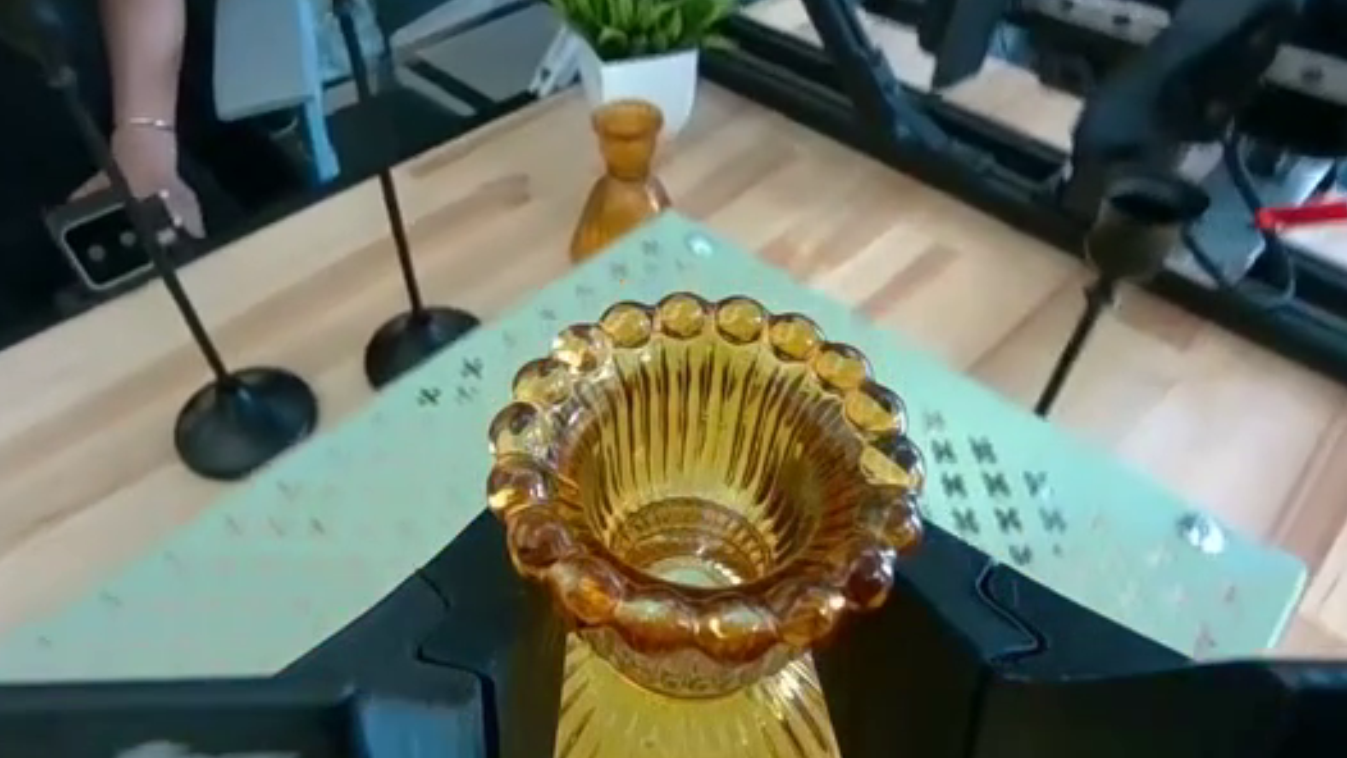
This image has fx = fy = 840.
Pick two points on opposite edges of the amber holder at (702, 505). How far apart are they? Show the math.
True size ≈ 3.5 cm
Edge pixels: (510, 562), (895, 562)
Size in pixels = 895 − 510 = 385 px
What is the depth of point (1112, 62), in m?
0.302
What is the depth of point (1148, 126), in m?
0.270
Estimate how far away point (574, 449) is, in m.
0.091
